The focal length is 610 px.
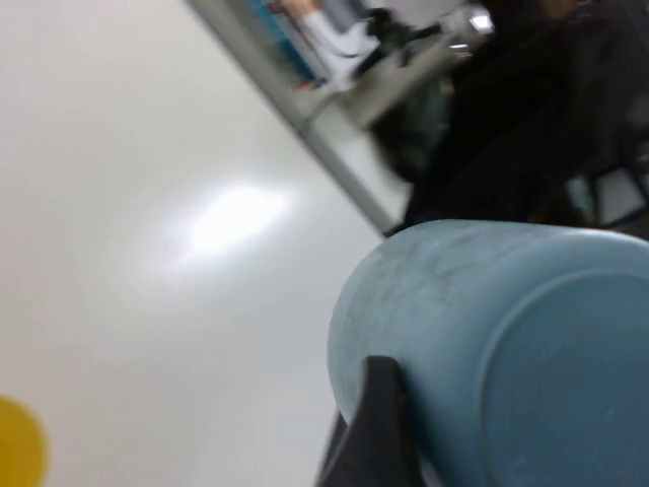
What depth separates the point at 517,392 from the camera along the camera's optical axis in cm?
9.4

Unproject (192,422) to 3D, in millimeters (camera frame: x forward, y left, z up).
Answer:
(534, 117, -155)

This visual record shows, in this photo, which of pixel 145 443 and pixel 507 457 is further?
pixel 145 443

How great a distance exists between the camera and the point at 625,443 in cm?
9.4

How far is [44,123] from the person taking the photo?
0.555 m

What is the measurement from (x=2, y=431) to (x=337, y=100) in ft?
2.341

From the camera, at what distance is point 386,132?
102.6cm

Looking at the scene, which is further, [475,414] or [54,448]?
[54,448]

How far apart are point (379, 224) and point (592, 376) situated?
0.817m

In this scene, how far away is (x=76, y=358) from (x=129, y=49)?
1.193ft

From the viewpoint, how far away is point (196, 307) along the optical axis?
23.25 inches

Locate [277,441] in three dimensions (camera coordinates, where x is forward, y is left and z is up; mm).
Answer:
(591, 47, -190)

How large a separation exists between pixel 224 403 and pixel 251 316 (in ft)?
0.339

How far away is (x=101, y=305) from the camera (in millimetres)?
520

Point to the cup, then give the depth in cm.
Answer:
(507,336), 9.5 cm

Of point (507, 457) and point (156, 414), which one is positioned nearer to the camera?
point (507, 457)

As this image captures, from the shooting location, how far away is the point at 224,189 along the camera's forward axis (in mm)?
691

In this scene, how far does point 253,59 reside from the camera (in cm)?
85.7
